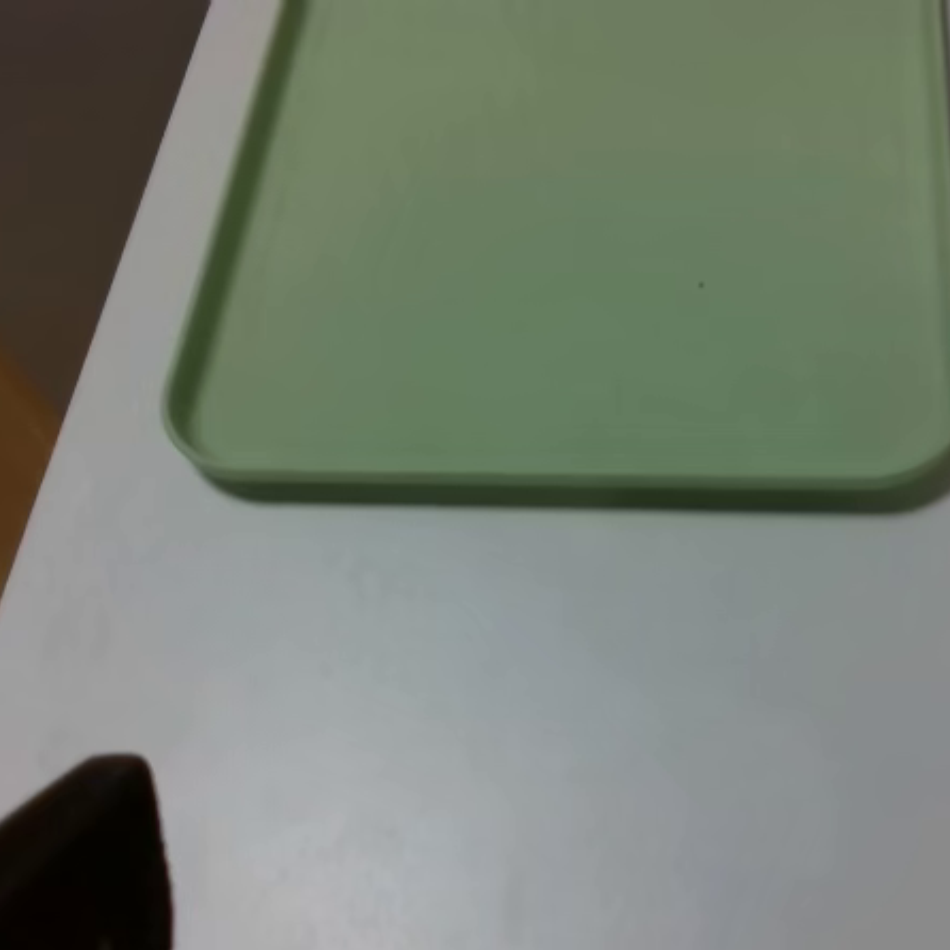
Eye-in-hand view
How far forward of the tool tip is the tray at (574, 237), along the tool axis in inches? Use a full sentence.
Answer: Projected onto the approach axis, the distance from the fingertips to the tray comes to 13.6 in.
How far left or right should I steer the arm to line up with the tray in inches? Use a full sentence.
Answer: The left/right gap between the gripper fingers and the tray measures 0.3 in left.
